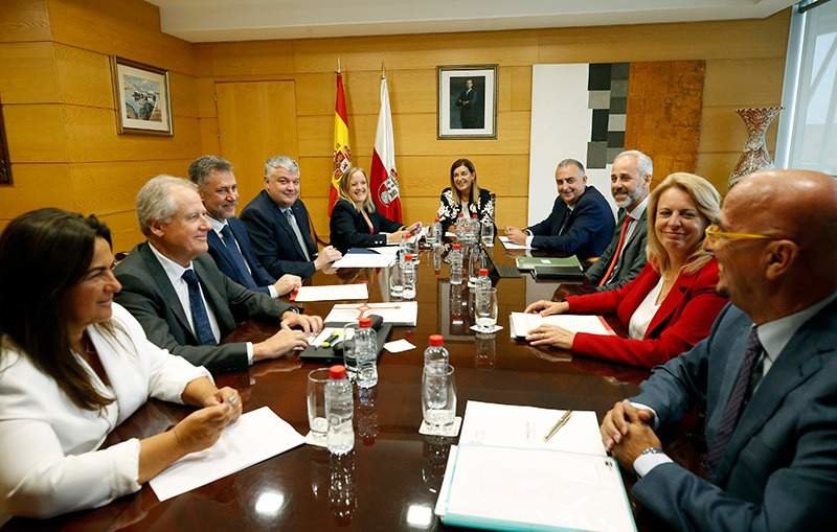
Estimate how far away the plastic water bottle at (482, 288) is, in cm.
208.8
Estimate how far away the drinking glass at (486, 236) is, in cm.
400.4
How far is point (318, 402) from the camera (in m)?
1.22
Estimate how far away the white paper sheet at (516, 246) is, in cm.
387.1
